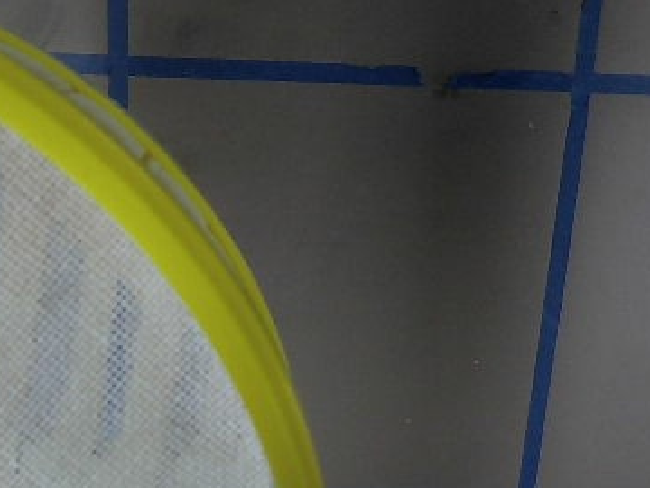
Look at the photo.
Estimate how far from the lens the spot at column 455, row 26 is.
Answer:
That's 0.426 m.
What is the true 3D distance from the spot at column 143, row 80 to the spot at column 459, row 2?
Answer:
Just about 0.162 m.
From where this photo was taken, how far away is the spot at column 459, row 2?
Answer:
About 0.423 m from the camera.
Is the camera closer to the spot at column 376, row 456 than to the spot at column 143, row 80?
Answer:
No.
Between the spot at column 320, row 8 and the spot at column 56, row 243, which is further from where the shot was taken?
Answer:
The farther one is the spot at column 320, row 8.
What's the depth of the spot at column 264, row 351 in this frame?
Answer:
Somewhere near 0.129 m.
